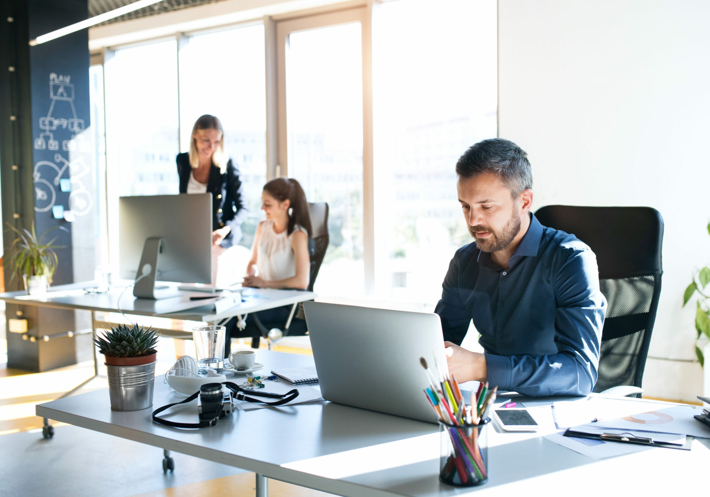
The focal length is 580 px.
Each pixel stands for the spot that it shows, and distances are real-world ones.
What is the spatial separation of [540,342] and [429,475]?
2.52ft

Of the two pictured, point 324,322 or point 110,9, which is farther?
point 110,9

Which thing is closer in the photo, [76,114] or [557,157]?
[557,157]

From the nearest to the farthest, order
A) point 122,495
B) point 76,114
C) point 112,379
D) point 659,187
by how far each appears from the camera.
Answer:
point 112,379 → point 122,495 → point 659,187 → point 76,114

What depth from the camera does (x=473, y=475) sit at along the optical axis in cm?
87

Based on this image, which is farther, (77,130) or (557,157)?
(77,130)

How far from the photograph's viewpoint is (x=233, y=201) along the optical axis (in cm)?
394

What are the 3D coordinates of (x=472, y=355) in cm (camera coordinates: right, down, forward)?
(26, 23, 127)

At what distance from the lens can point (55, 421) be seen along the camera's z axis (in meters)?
3.14

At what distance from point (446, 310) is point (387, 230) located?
8.77 ft

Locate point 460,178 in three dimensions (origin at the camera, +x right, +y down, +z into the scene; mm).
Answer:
(292, -192, 1600)

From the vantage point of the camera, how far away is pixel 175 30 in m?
5.08

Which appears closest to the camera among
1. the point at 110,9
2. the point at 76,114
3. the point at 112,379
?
the point at 112,379

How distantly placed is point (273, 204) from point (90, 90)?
7.77ft

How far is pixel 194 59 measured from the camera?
5.14 meters

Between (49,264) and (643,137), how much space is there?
12.9 ft

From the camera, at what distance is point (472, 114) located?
13.1 ft

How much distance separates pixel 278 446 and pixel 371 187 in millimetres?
3405

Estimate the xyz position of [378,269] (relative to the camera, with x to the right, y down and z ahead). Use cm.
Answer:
(18, 16, 443)

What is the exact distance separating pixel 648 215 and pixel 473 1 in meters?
2.72

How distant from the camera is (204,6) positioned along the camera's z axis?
477cm

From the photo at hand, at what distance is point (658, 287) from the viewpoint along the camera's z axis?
169 centimetres

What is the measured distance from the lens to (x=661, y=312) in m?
3.28
